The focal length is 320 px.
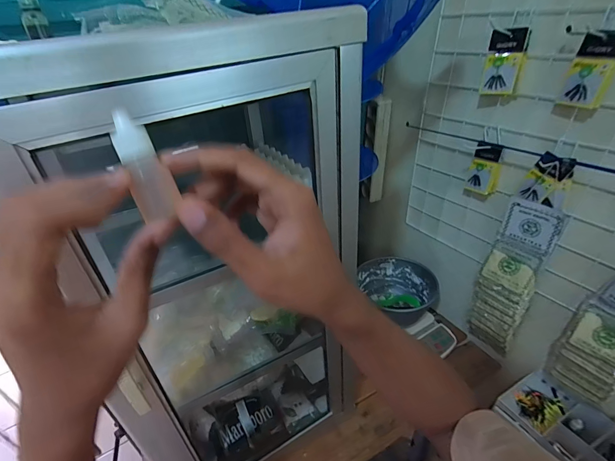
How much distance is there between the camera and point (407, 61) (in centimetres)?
73.6

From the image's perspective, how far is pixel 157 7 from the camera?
39.2 cm

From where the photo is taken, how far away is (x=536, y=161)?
0.578 m

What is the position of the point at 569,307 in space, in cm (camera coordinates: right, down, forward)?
(48.6, 14.6, 63.8)

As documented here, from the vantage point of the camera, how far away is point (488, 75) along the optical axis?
0.593 m

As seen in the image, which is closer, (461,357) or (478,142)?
(478,142)

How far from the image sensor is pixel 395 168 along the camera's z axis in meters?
0.864

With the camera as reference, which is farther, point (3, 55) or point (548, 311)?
point (548, 311)

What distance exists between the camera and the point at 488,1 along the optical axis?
589mm

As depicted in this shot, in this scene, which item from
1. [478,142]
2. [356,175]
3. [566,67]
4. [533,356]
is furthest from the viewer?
[533,356]

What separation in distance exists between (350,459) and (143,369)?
0.467 m

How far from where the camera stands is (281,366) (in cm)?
66.2

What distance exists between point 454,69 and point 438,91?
0.049m

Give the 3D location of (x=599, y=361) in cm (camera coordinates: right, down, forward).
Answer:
(49.0, 22.3, 57.4)

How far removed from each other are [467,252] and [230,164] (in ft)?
2.391

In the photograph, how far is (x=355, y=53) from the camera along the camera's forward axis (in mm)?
325

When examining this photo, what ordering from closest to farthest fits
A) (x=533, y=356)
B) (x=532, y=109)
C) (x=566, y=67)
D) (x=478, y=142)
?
(x=566, y=67) < (x=532, y=109) < (x=478, y=142) < (x=533, y=356)

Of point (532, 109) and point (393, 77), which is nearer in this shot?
point (532, 109)

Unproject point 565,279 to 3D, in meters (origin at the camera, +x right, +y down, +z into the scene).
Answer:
(0.468, 0.093, 0.627)

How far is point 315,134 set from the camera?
34.3 centimetres

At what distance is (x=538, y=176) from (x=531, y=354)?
400 millimetres

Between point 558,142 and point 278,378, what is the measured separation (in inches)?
25.83

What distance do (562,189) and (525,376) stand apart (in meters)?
0.430
